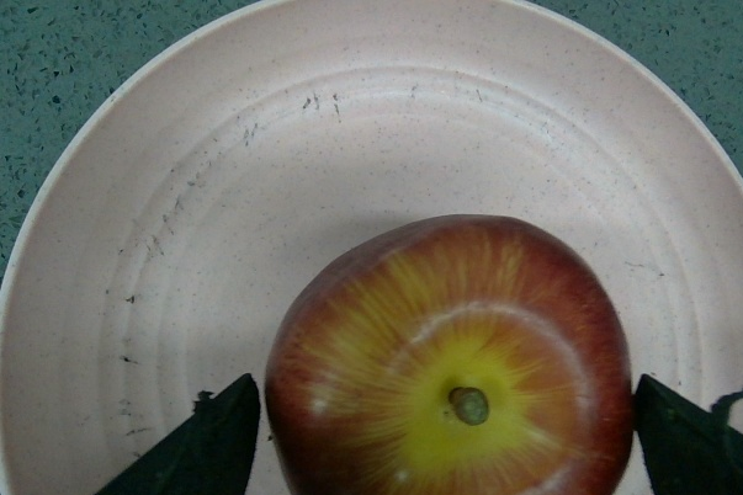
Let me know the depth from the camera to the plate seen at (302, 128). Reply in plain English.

The distance from the camera to the plate is 160 millimeters.

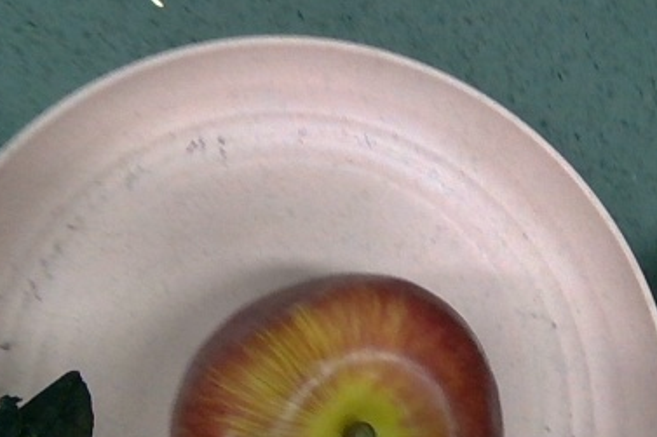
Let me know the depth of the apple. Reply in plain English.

The distance from the camera to the apple is 145 millimeters.

